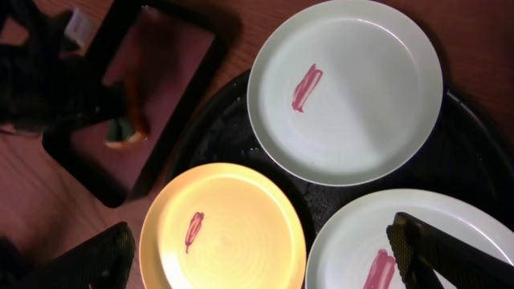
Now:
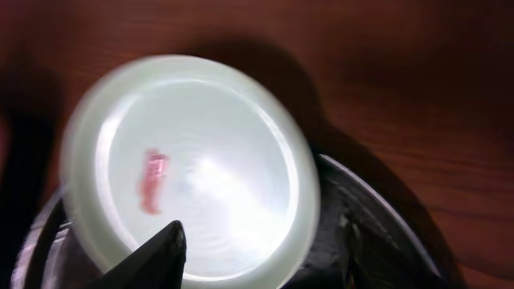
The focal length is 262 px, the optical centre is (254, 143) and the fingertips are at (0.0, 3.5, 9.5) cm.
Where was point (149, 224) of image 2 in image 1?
[291, 122]
